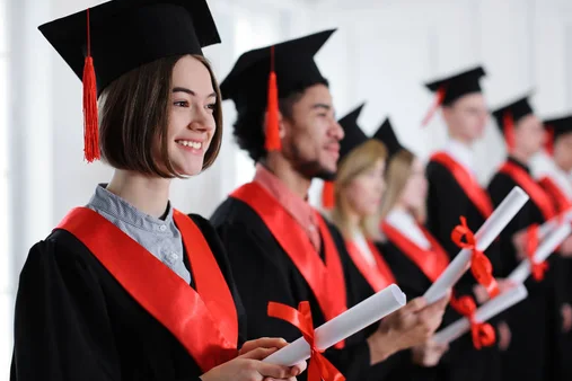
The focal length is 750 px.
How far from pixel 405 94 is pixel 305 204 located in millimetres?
3826

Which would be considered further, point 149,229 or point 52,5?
point 52,5

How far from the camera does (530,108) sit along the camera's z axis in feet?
14.5

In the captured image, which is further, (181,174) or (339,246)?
(339,246)

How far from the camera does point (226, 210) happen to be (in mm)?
2172

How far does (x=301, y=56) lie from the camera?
227cm

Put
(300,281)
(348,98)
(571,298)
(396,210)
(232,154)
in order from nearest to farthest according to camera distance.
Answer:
(300,281), (396,210), (232,154), (571,298), (348,98)

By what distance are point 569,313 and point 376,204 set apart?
2028 mm

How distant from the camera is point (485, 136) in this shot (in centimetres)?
575

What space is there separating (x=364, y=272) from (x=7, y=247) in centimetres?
127

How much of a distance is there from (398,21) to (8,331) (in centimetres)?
413

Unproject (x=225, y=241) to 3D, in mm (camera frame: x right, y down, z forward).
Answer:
(-166, 140, 2046)

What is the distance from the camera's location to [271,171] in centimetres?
225

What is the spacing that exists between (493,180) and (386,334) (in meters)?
2.29

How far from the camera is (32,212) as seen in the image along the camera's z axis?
8.65 feet

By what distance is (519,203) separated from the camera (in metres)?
1.66

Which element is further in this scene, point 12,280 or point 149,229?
point 12,280

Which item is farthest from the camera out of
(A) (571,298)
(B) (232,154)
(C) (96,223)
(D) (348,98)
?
(D) (348,98)

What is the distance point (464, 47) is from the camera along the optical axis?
18.7 feet

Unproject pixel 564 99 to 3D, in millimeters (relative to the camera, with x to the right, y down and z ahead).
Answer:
(2098, -684, 5586)

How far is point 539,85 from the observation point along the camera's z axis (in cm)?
561

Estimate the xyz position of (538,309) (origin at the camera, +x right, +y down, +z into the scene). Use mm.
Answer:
(1419, 668, 4186)

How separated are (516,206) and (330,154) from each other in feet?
2.27
